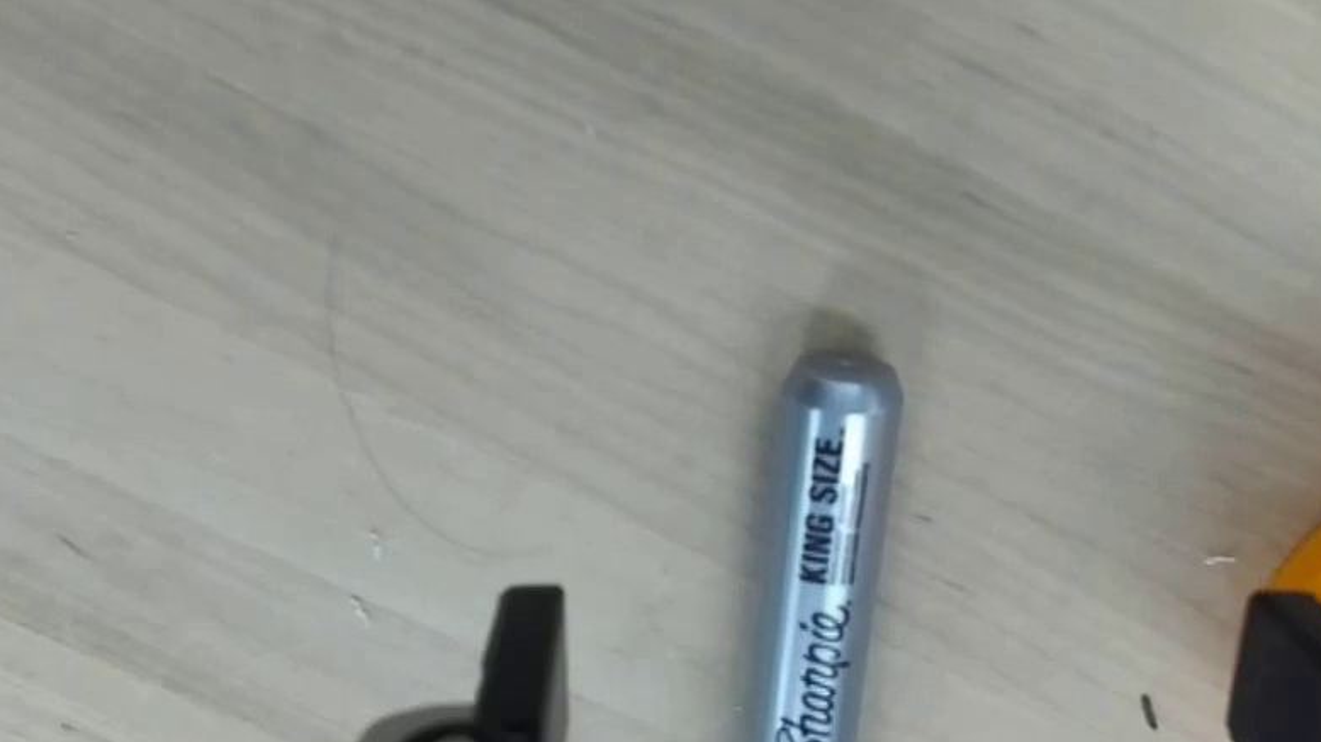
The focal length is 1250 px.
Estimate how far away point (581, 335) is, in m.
0.226
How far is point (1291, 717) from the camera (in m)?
0.147
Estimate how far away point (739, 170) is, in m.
0.211
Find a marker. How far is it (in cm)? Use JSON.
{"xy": [831, 586], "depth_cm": 21.9}
